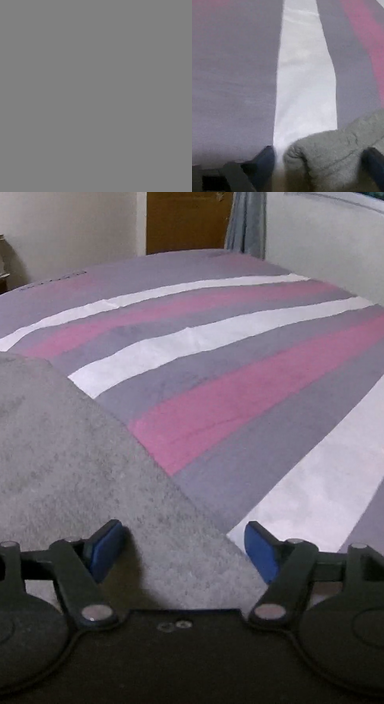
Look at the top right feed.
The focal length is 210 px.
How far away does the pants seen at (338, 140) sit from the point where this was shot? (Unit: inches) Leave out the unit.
5.1

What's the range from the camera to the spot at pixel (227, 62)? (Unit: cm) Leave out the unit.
17.5

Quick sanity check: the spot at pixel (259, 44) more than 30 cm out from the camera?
nope

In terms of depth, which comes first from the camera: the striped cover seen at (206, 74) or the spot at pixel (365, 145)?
spot at pixel (365, 145)

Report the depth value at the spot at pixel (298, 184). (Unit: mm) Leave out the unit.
115

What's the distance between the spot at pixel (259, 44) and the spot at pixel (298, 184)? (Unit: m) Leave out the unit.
0.133

